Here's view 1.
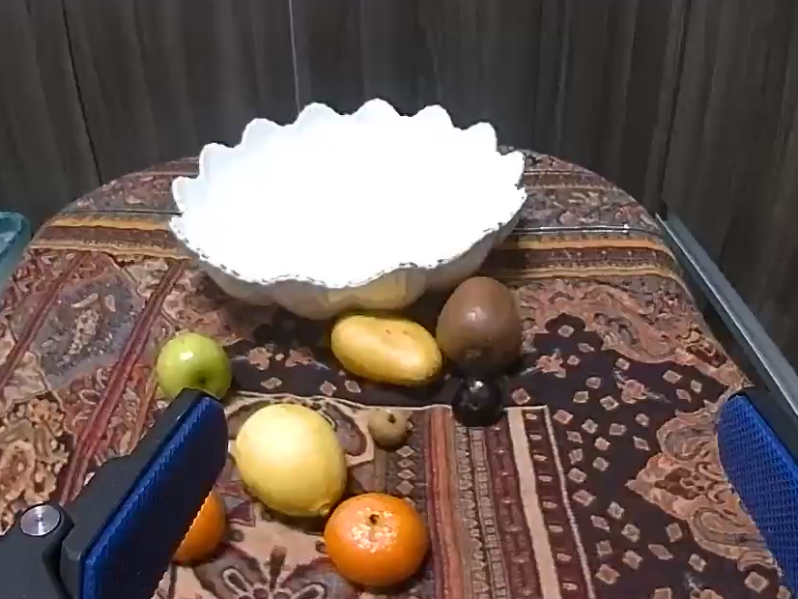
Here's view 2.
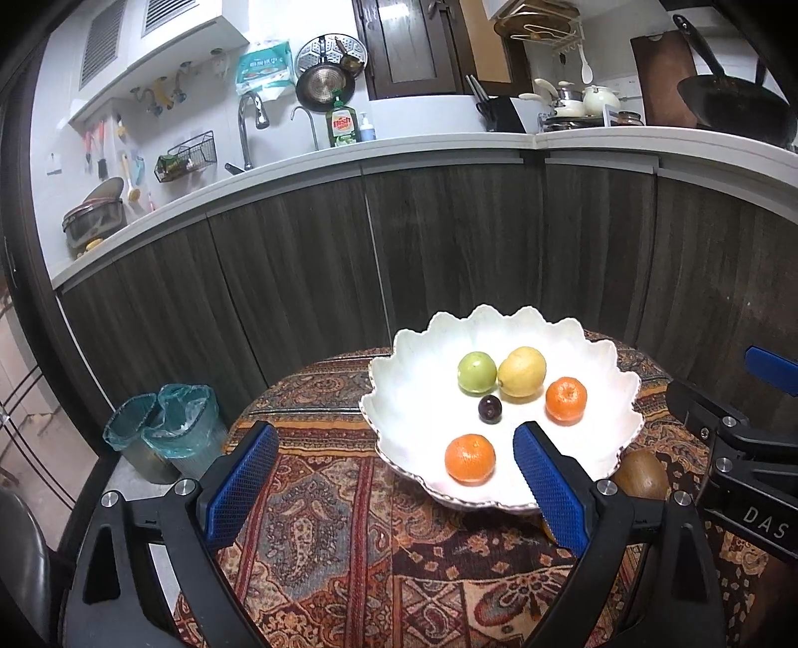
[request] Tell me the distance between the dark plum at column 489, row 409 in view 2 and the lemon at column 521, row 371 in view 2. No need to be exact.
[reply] 2 in
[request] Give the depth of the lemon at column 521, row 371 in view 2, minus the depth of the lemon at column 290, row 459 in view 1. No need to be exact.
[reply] 2 in
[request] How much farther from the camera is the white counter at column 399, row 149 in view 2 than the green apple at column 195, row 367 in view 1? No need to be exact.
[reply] 10 in
